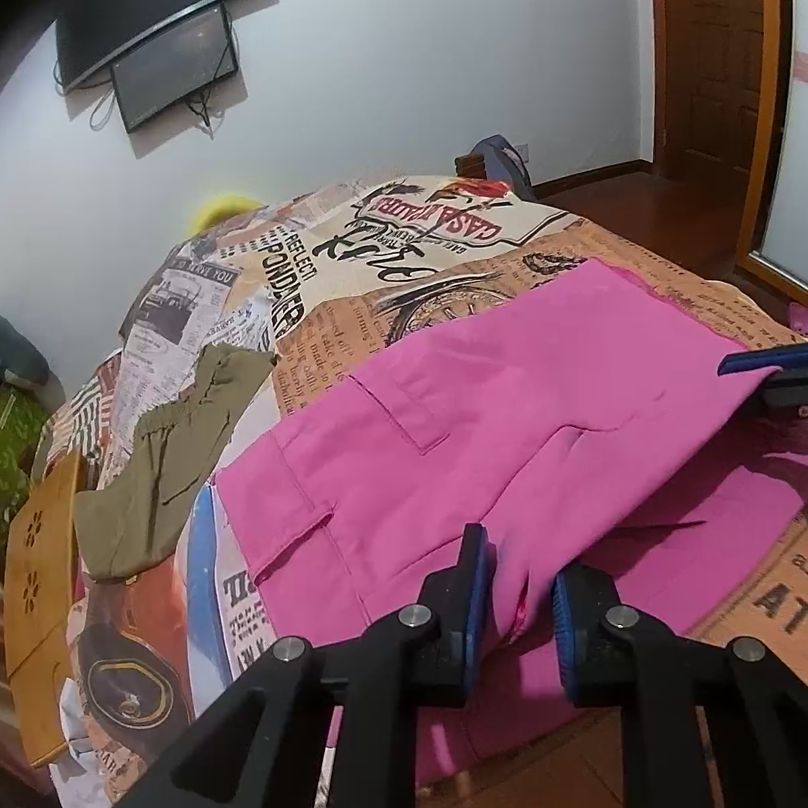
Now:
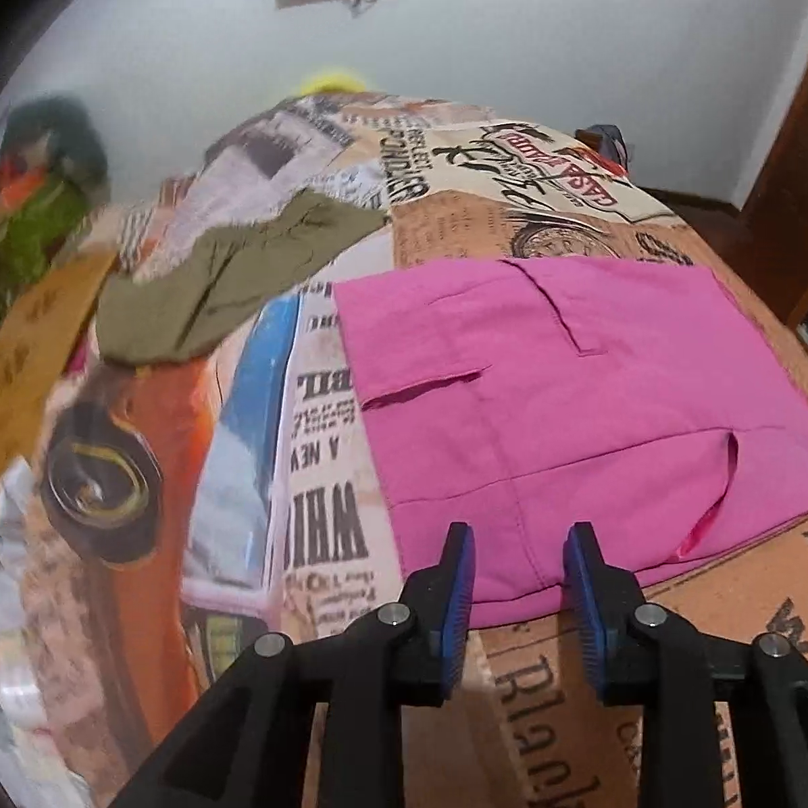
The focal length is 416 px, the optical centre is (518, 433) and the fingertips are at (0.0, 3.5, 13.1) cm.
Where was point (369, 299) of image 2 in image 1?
[239, 474]
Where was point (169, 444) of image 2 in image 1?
[173, 645]
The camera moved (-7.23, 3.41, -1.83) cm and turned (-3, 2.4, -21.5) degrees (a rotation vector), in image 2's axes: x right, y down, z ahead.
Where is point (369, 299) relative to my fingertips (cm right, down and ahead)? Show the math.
Same point in image 1: (239, 474)
Lens distortion: too large to triangulate
Depth by eye ~ 19.2 cm
Right of the camera ~ -7.5 cm
Down from the camera ~ -6.7 cm
From the fingertips = (right, down, depth) - fingertips = (-7.5, -6.7, 19.2) - (0.0, 3.5, 13.1) = (-7.5, -10.2, 6.1) cm
Between the fingers? no
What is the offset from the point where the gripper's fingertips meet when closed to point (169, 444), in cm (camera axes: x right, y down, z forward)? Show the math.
Same point in image 1: (173, 645)
Lens distortion: too large to triangulate
Depth by eye ~ 21.4 cm
Right of the camera ~ -24.3 cm
Down from the camera ~ 0.8 cm
From the fingertips = (right, down, depth) - fingertips = (-24.3, 0.8, 21.4) - (0.0, 3.5, 13.1) = (-24.3, -2.7, 8.3) cm
Between the fingers? no
